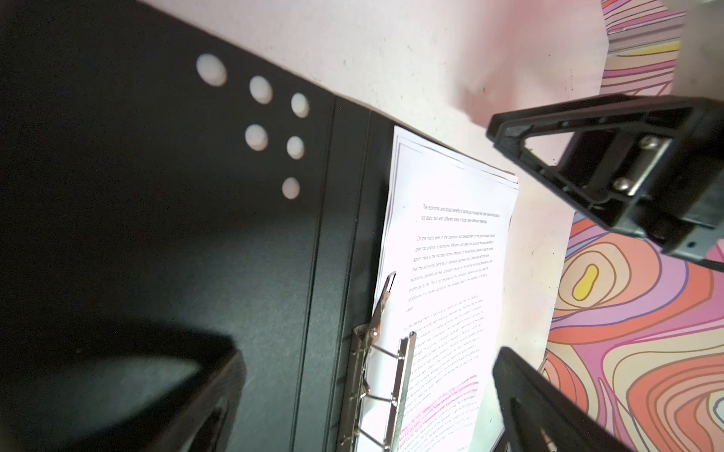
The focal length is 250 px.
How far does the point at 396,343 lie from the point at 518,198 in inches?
8.82

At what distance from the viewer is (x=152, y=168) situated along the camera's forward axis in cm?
6.9

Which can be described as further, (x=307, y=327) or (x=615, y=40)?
(x=615, y=40)

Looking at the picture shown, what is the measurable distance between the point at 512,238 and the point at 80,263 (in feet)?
1.133

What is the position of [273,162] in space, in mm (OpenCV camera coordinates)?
(-33, -20, 91)

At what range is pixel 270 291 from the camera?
99 mm

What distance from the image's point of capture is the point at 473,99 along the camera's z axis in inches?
7.25

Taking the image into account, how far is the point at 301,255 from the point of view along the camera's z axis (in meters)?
0.106

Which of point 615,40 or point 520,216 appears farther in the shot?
point 615,40

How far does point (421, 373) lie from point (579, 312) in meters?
0.681

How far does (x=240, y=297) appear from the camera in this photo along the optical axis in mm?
92

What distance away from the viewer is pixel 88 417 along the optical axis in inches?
2.70

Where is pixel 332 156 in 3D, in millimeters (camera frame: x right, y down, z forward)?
(-13, -26, 107)

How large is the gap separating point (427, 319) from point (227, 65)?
0.182 metres

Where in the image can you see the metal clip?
(391, 376)

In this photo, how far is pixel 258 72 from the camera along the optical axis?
0.273ft

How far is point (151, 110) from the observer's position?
67 mm

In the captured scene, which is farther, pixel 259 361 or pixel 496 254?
pixel 496 254
